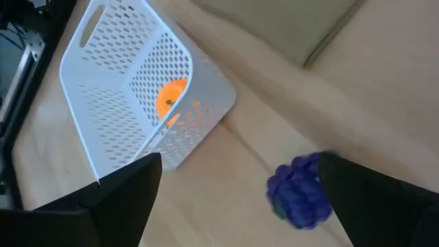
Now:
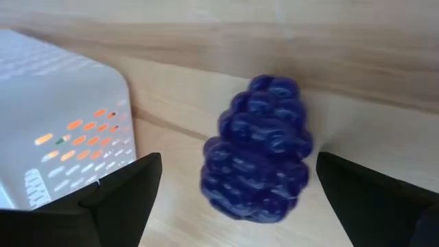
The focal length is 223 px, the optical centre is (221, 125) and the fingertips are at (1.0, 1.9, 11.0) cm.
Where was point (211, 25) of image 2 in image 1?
[315, 109]
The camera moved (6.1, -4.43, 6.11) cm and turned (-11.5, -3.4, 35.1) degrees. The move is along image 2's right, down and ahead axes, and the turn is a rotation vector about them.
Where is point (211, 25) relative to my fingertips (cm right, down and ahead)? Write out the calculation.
In image 1: (315, 109)
Lens distortion: small
Without the rotation = (315, 109) rotated by (11.5, 3.4, -35.1) degrees = (294, 4)
Disparity in x = 294 − 211 = 83 px
Pixels from centre = 294 − 221 = 73 px
Depth = (focal length × move right − pixels from centre × move ahead) / disparity = (223 × 6.1 − 73 × 6.11) / 83 = (1360.3 − 446.03) / 83 = 914.27 / 83 = 11.0 cm
Right of the camera = (x − centre x) × depth / focal length = (211 − 221) × 11.0 / 223 = -0.5 cm
Down from the camera = (y − centre y) × depth / focal length = (25 − 125) × 11.0 / 223 = -4.9 cm
From the fingertips = (right, down, depth) − fingertips = (-0.5, -4.9, 11.0) − (1.0, 1.9, 11.0) = (-1.5, -6.8, 0.0) cm
Would the fingertips close on that exact spot? no
